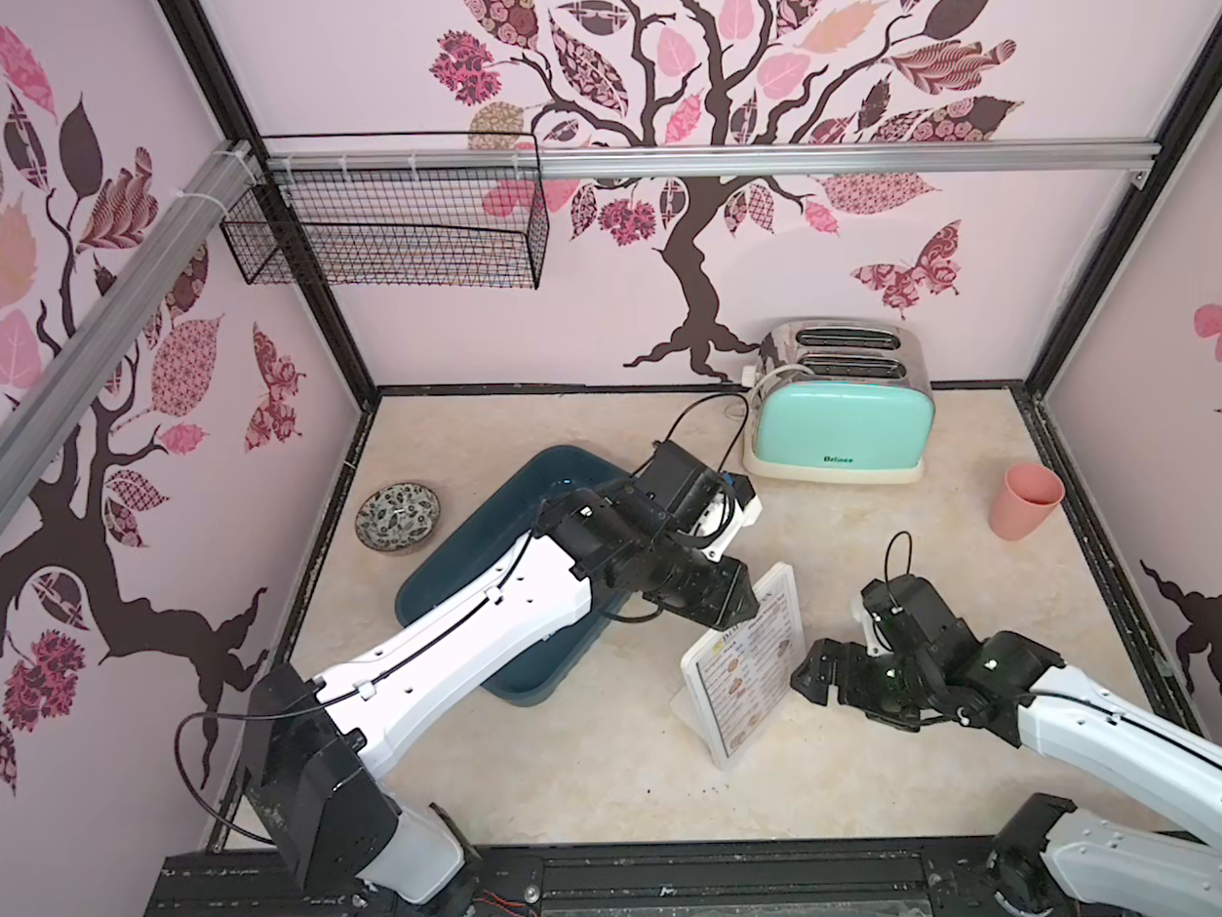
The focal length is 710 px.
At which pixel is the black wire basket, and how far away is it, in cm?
(337, 210), 96.4 cm
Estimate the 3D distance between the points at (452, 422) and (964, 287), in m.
0.882
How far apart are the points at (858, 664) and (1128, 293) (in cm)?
75.5
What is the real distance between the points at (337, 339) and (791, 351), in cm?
72.5
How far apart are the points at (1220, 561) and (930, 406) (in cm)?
38.6
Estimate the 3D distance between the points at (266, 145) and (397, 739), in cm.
84.1
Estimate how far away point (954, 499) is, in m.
1.095
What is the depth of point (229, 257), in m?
0.847
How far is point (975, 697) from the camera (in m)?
0.585
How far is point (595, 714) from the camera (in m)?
0.881
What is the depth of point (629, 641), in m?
0.934
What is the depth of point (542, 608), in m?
0.490
